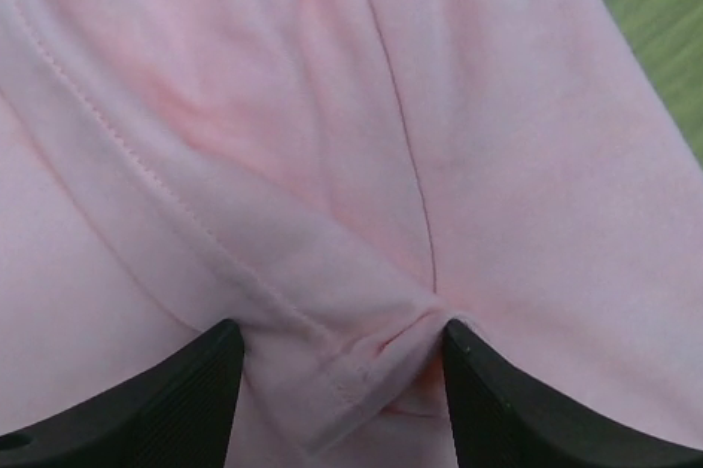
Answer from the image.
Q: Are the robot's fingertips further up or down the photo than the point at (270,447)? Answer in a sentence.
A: In the photo, the robot's fingertips appear further up.
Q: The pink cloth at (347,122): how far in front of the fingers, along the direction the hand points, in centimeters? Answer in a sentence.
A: The remaining forward travel before the fingers are even with the pink cloth at (347,122) is 4.4 cm.
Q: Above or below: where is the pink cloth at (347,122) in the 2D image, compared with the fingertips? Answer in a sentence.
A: The pink cloth at (347,122) appears above the fingertips in the 2D image.
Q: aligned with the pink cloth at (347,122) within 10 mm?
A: no
